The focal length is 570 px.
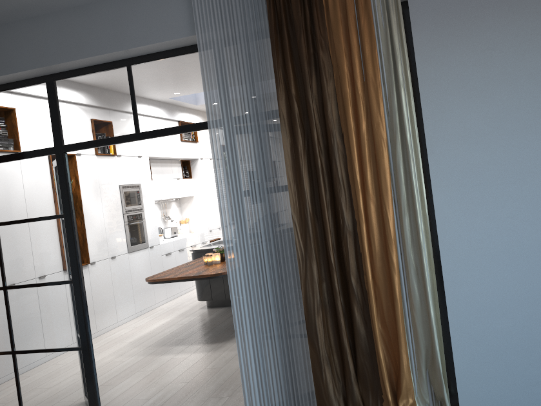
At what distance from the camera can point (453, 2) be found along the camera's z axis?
334 cm

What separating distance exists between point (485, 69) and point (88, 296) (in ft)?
19.1

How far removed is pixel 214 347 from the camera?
6.23 metres

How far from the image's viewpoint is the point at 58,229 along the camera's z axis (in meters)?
4.50

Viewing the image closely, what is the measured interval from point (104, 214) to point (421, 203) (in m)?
5.60

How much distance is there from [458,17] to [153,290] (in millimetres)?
6851

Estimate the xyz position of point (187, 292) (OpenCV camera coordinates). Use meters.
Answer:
(-1.46, 1.57, 10.12)

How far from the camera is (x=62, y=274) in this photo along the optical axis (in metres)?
4.51

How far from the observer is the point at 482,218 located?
3.37 metres

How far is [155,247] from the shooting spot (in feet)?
30.3

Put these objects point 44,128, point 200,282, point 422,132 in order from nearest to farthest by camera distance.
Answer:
point 422,132
point 44,128
point 200,282

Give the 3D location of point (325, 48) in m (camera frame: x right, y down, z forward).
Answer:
(0.34, -0.95, 3.50)

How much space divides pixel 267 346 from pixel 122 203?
5219 millimetres

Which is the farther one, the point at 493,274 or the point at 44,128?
the point at 44,128

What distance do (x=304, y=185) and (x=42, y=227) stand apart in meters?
2.25

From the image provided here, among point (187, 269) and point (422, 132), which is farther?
point (187, 269)

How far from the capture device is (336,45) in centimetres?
347

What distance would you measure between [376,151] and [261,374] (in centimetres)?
163

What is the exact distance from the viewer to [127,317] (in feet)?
27.1

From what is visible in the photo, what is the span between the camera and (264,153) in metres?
3.69

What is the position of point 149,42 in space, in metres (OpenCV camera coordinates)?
(-0.83, -1.10, 3.94)

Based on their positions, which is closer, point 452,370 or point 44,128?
point 452,370

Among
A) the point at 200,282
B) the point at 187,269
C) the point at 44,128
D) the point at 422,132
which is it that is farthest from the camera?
the point at 200,282
